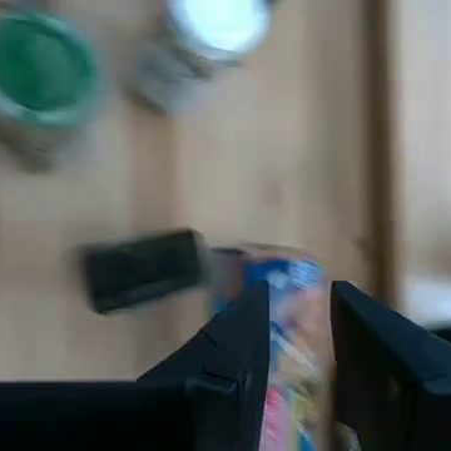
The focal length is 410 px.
### After the wrist spins the camera 180 degrees about its viewing axis, where does the green-lidded jar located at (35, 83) appear, right or left?
Options: right | left
right

### Trimming the picture from its left side, which would disappear sooner: the white lid or the green-lidded jar?
Options: the green-lidded jar | the white lid
the green-lidded jar

